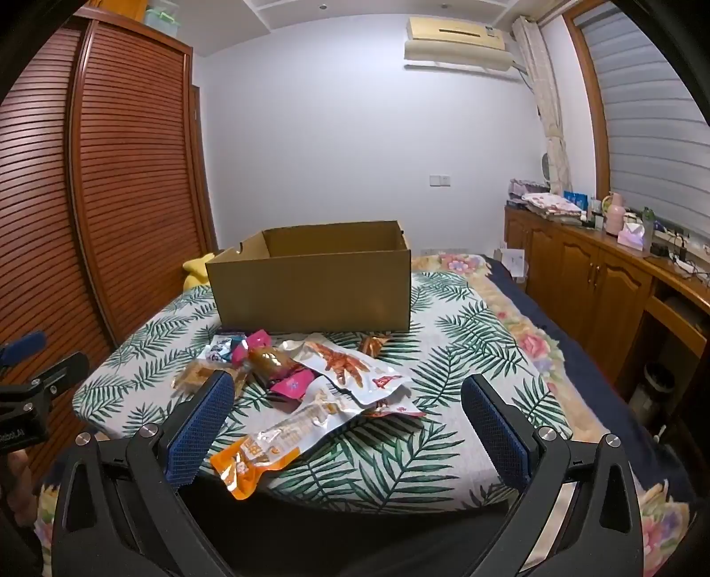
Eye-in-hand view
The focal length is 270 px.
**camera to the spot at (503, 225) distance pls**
2.053 metres

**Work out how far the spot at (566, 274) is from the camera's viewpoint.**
1.234 metres

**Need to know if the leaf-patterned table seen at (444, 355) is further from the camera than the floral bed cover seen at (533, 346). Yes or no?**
no

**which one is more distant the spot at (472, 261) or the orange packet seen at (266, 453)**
the spot at (472, 261)

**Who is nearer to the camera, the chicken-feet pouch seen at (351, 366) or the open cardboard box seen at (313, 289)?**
the chicken-feet pouch

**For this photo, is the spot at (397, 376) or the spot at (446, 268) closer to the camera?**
the spot at (397, 376)

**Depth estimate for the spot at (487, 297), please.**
1.038 metres

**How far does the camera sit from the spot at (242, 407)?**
0.275 metres

